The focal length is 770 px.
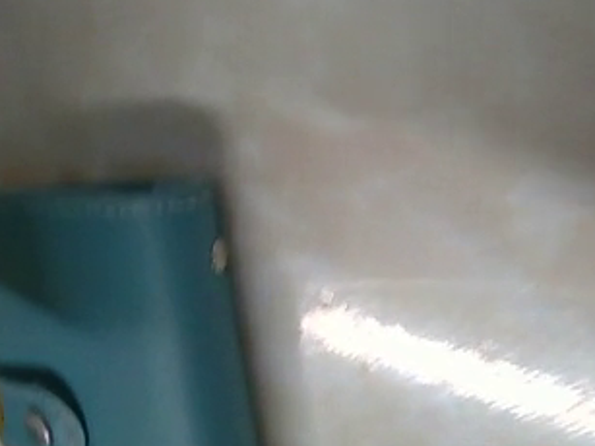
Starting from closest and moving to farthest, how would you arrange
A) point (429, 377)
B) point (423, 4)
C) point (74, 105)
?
point (423, 4) → point (429, 377) → point (74, 105)

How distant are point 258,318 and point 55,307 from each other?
0.139 ft

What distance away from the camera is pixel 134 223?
0.15 m

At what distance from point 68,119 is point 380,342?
0.286 ft

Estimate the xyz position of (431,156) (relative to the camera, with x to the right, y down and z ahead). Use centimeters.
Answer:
(2.4, -1.2, 13.4)

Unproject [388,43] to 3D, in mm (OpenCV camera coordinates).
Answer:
(16, -31, 132)

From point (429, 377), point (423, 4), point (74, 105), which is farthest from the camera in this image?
point (74, 105)

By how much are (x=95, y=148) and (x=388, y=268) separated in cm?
7.4

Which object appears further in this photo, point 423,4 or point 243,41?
point 243,41

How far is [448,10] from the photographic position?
0.12 meters

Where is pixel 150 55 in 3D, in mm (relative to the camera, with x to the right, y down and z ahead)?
(-30, -35, 160)

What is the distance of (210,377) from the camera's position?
156 mm

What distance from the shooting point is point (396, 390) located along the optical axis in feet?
0.50

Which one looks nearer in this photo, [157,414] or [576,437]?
[576,437]

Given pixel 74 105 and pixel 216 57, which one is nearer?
pixel 216 57

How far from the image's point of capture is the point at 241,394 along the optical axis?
0.16m

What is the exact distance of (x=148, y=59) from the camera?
16.1cm

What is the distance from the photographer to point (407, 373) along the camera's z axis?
0.15m

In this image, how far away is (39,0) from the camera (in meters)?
0.17

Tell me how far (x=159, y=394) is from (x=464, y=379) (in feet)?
0.20

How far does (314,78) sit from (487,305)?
52 millimetres

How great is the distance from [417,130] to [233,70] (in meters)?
0.04

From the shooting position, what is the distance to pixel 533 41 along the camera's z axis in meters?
0.12
